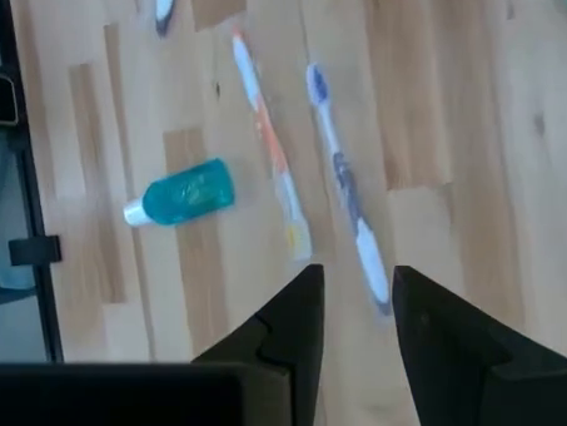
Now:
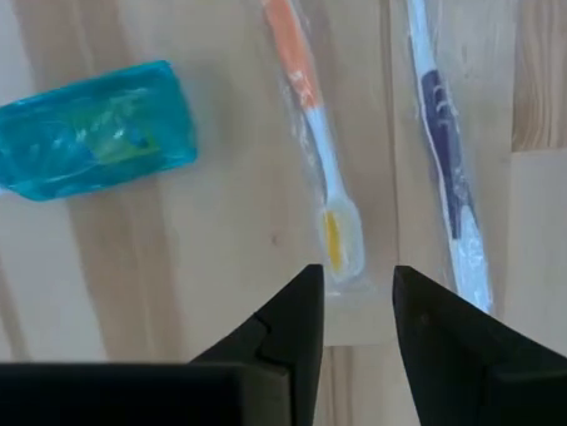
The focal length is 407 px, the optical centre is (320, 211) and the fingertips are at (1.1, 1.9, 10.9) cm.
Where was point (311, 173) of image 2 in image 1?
[284, 206]
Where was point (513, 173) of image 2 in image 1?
[389, 201]
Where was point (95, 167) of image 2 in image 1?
[189, 207]
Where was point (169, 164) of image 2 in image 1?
[221, 205]
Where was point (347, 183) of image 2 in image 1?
[301, 210]
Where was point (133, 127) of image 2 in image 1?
[204, 188]
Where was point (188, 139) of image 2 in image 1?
[228, 192]
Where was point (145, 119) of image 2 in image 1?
[210, 184]
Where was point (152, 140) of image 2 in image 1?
[212, 194]
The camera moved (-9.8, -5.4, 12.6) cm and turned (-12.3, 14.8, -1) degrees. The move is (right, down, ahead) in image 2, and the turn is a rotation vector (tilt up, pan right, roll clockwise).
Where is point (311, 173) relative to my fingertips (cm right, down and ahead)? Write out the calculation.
Match in image 1: (284, 206)
Lens distortion: small
Corrected for the turn = (284, 206) rotated by (12.3, -14.8, 1) degrees = (171, 112)
Disparity in x = 171 − 311 = -140 px
Pixels from centre = 171 − 320 = -149 px
Depth = (focal length × move right − pixels from centre × move ahead) ÷ disparity = (407 × (-9.8) − (-149) × 12.6) ÷ (-140) = (-3988.6 − (-1877.4)) ÷ (-140) = -2111.2 ÷ (-140) = 15.1 cm
Right of the camera = (x − centre x) × depth ÷ focal length = (311 − 320) × 15.1 ÷ 407 = -0.3 cm
Down from the camera = (y − centre y) × depth ÷ focal length = (173 − 211) × 15.1 ÷ 407 = -1.4 cm
Offset = (right, down, depth) − fingertips = (-0.3, -1.4, 15.1) − (1.1, 1.9, 10.9) = (-1.4, -3.3, 4.2) cm
Would closing now pinch that exact spot? no
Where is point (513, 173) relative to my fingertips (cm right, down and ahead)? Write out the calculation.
Match in image 1: (389, 201)
Lens distortion: small
Corrected for the turn = (389, 201) rotated by (12.3, -14.8, 1) degrees = (284, 112)
Disparity in x = 284 − 513 = -229 px
Pixels from centre = 284 − 320 = -36 px
Depth = (focal length × move right − pixels from centre × move ahead) ÷ disparity = (407 × (-9.8) − (-36) × 12.6) ÷ (-229) = (-3988.6 − (-453.6)) ÷ (-229) = -3535 ÷ (-229) = 15.4 cm
Right of the camera = (x − centre x) × depth ÷ focal length = (513 − 320) × 15.4 ÷ 407 = 7.3 cm
Down from the camera = (y − centre y) × depth ÷ focal length = (173 − 211) × 15.4 ÷ 407 = -1.4 cm
Offset = (right, down, depth) − fingertips = (7.3, -1.4, 15.4) − (1.1, 1.9, 10.9) = (6.2, -3.3, 4.5) cm
Would closing now pinch that exact spot? no
